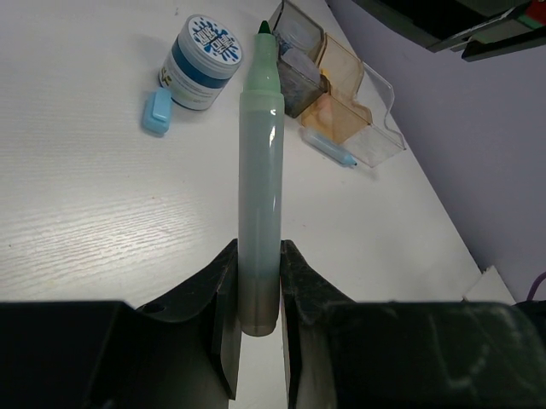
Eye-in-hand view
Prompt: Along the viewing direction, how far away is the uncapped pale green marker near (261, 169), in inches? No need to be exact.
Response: 4

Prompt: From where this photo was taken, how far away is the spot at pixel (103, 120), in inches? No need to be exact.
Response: 11

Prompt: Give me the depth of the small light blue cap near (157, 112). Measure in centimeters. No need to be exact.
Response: 31

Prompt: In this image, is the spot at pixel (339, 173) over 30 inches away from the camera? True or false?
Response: False.

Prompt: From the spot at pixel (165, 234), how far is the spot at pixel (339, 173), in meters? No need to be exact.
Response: 0.29

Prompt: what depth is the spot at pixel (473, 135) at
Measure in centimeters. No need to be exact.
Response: 66

